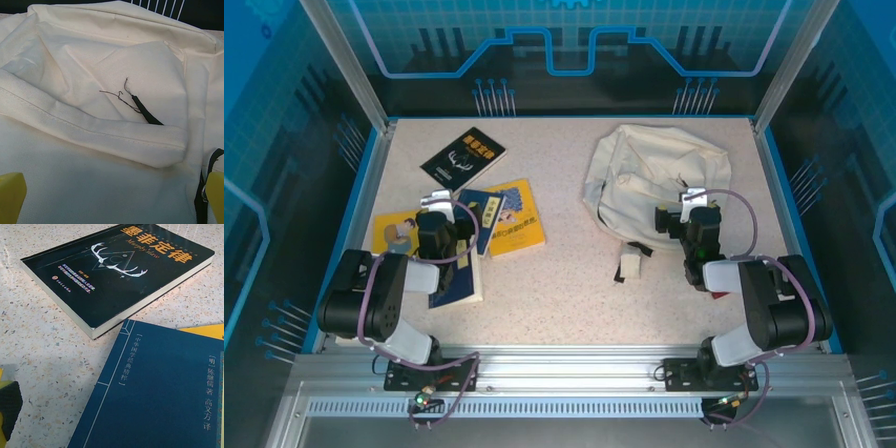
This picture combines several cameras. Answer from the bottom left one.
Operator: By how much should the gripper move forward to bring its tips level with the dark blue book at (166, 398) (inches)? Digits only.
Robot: 1.6
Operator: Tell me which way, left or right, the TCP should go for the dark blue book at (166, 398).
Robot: right
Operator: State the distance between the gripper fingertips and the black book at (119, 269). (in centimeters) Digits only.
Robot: 18.6
